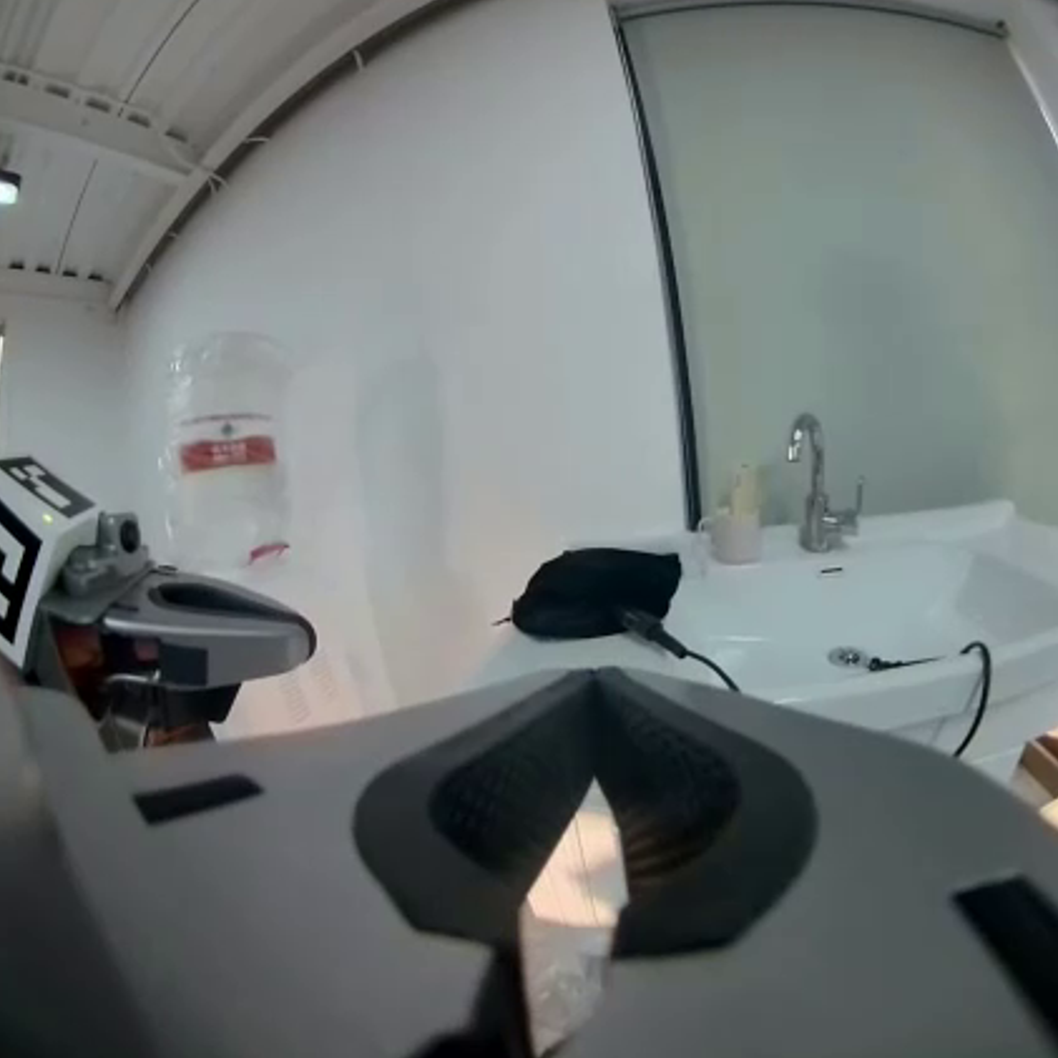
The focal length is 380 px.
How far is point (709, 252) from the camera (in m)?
0.821
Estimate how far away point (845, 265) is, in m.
0.742
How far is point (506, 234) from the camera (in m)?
0.811
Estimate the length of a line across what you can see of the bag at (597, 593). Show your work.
Real size ≈ 20.3 cm
Opposite edges: (526, 593), (674, 593)
Size in pixels = 674 - 526 = 148 px
